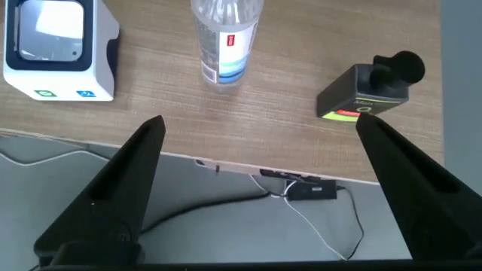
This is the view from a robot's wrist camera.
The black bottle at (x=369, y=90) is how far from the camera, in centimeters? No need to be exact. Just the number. 25
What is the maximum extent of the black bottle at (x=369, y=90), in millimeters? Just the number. 139
